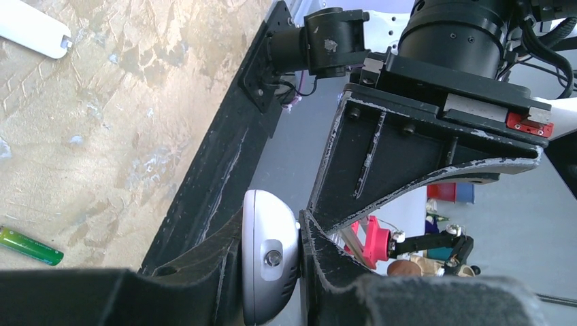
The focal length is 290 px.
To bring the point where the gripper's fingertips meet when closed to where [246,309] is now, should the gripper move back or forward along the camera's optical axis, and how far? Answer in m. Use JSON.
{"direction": "back", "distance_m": 0.056}

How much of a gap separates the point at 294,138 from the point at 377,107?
41.1 cm

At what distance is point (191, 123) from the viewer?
32.4 cm

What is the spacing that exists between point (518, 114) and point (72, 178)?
28.8cm

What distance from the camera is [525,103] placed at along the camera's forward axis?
0.133 m

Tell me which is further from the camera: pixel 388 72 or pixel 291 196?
pixel 291 196

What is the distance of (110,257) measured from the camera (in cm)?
24.7

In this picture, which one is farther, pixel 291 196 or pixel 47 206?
pixel 291 196

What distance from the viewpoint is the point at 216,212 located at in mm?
363

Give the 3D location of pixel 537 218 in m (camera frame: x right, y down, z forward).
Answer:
(1.939, 0.420, 2.293)

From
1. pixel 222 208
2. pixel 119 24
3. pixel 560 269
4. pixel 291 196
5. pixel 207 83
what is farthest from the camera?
pixel 560 269

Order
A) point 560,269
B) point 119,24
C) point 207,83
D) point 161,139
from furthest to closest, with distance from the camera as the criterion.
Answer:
point 560,269 → point 207,83 → point 161,139 → point 119,24

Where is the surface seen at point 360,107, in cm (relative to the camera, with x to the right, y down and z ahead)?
(3.5, -3.0, 15.0)

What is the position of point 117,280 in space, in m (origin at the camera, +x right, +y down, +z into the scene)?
(-0.021, 0.014, 0.035)

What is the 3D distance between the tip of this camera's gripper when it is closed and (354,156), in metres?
0.050

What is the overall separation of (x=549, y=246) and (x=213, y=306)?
296.2 cm

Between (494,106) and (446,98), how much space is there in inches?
0.87

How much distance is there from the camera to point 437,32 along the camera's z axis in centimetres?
15.5

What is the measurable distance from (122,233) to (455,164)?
0.263 m

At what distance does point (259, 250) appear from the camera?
93mm

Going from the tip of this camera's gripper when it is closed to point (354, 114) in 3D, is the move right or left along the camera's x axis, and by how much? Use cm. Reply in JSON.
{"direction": "right", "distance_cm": 4.0}

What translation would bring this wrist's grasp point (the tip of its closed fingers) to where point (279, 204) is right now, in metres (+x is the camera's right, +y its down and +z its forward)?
(0.003, -0.011, -0.047)

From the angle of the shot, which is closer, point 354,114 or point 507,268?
point 354,114

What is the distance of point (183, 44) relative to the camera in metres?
0.311

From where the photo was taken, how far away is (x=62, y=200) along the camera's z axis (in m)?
0.214

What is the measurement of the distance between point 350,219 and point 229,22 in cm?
33.0

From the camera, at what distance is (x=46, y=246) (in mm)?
200
